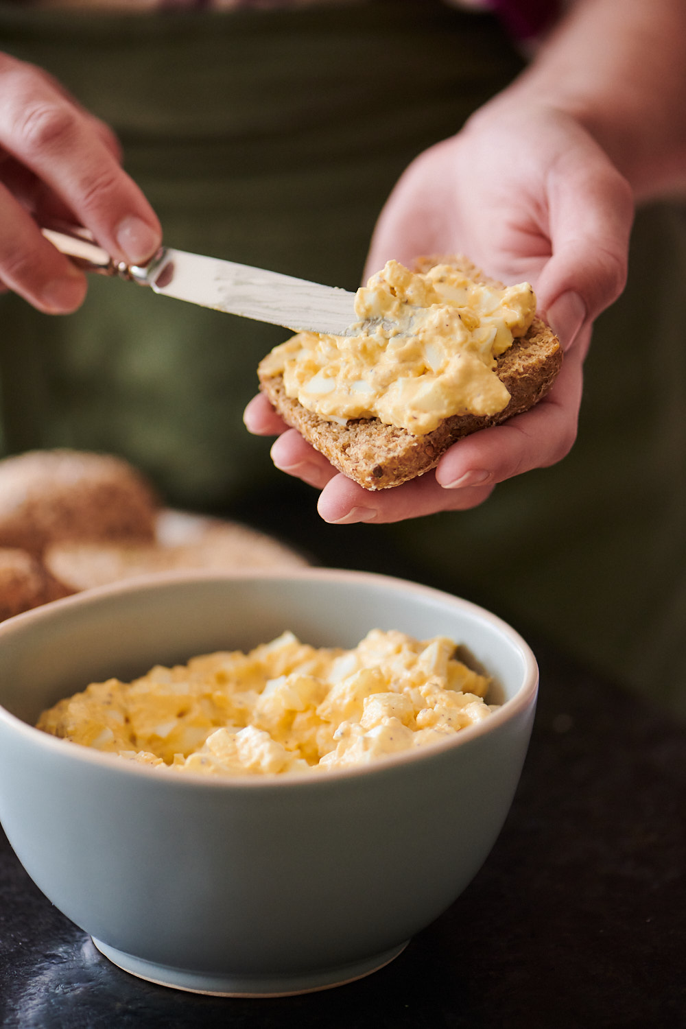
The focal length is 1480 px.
the butter knife at <220, 284> to the whole grain bread slice at <403, 448> dist: 98 millimetres
the butter knife grasp width: 17 millimetres
true width of the whole grain bread slice at <403, 448>: 84 millimetres
object length the bowl foot base: 88 millimetres
depth at the butter knife: 513 millimetres
